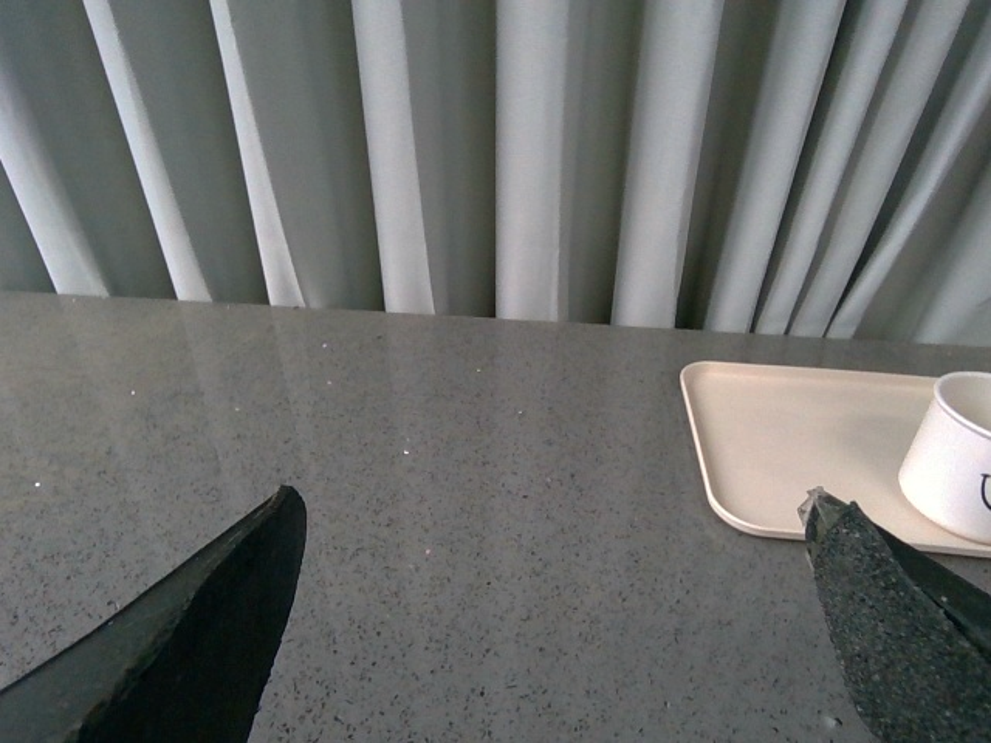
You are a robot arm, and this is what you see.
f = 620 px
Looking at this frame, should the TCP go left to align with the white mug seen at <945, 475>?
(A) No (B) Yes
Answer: (A)
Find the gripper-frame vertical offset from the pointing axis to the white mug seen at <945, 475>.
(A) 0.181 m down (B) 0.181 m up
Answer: (A)
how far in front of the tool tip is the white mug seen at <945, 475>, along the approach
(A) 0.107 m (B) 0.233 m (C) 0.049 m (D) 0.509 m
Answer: (B)
